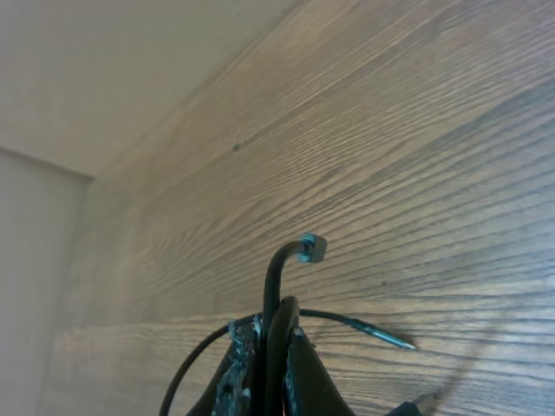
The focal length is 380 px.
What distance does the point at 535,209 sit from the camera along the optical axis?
216 millimetres

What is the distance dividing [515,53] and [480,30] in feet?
0.121

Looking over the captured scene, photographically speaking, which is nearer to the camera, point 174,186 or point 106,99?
point 174,186

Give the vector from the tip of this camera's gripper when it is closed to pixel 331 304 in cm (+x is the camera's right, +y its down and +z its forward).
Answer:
(4.3, 4.5, 21.3)

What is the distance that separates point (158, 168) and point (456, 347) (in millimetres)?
565

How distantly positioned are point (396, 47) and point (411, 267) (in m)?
0.195

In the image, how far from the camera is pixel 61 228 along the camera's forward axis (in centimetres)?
95.8

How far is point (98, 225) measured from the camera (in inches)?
33.17

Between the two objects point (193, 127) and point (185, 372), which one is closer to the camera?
point (185, 372)

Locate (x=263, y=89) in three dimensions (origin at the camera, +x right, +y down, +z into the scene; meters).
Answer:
(-0.018, -0.150, 0.474)

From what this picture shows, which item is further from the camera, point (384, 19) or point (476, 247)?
point (384, 19)

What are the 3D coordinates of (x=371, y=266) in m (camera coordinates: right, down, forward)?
(0.073, 0.045, 0.289)

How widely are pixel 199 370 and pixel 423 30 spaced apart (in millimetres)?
406

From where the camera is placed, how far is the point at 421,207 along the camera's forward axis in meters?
0.270

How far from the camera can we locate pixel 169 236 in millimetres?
564

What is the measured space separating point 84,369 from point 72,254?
361 mm

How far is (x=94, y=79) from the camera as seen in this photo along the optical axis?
63.5 centimetres

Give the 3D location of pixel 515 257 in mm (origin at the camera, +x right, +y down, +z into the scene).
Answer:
(140, 29, 217)

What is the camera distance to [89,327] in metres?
0.715

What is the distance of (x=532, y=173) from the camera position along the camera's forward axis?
0.727ft

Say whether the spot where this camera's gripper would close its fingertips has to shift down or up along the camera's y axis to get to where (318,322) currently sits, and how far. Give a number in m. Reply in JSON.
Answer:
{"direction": "down", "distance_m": 0.062}

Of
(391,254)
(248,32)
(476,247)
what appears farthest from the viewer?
(248,32)

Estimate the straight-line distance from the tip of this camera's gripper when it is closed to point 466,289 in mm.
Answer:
182

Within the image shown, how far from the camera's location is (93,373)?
64.4 centimetres

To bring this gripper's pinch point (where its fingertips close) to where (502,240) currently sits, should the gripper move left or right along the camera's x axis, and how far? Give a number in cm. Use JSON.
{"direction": "right", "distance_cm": 13.6}

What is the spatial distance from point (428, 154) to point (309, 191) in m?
0.121

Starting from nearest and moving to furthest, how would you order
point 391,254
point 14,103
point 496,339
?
1. point 496,339
2. point 391,254
3. point 14,103
